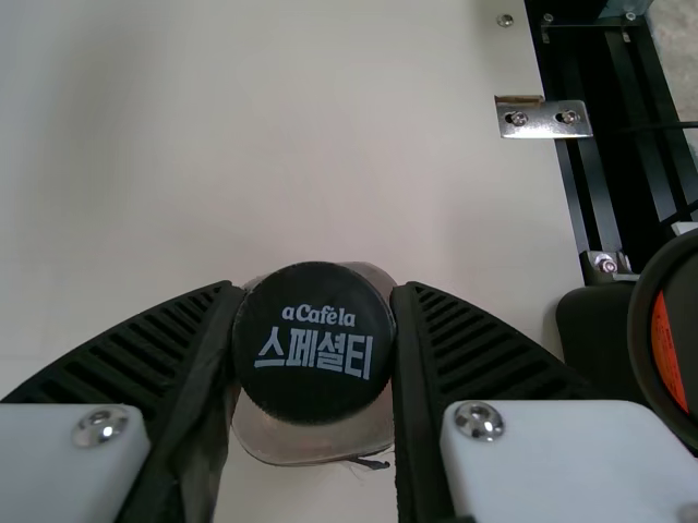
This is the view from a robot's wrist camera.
| the point at <426, 221> depth | 29.0 cm |
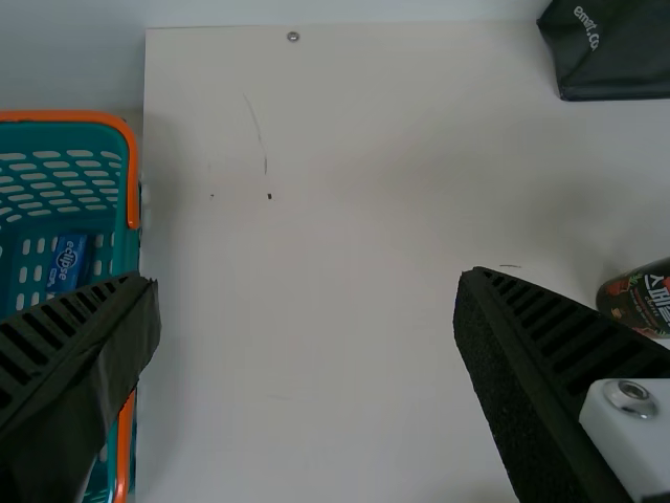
| the point at <69, 485> depth | 7.5 cm |
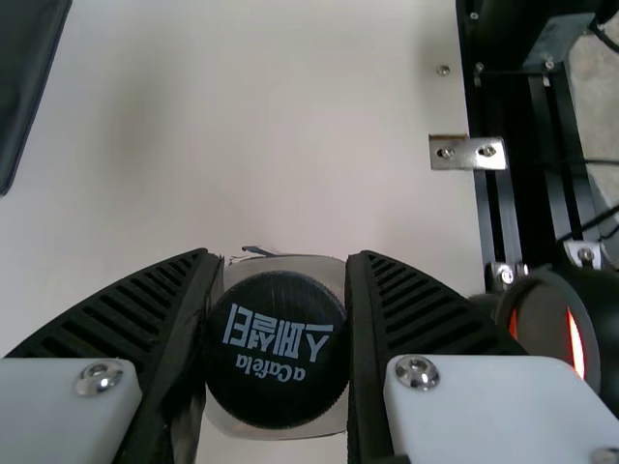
| the point at <501, 131> depth | 37.2 cm |
